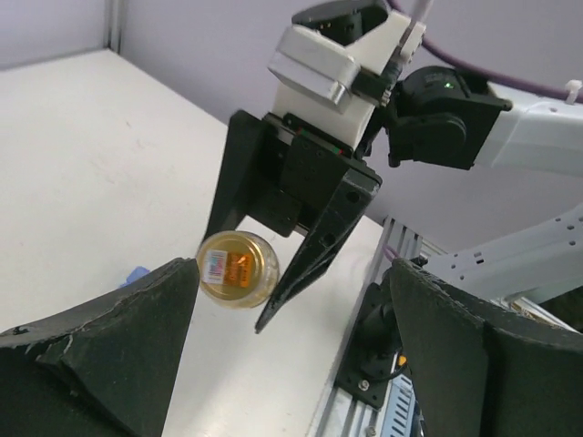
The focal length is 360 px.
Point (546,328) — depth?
Looks like 7.9 cm.
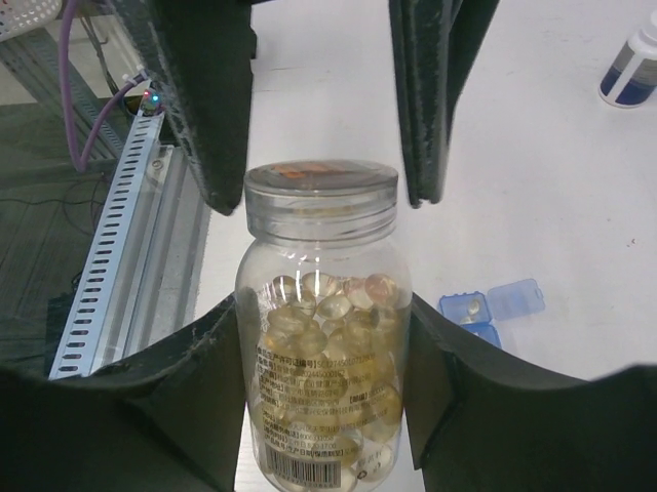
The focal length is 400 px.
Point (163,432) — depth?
Looks like 6.7 cm.
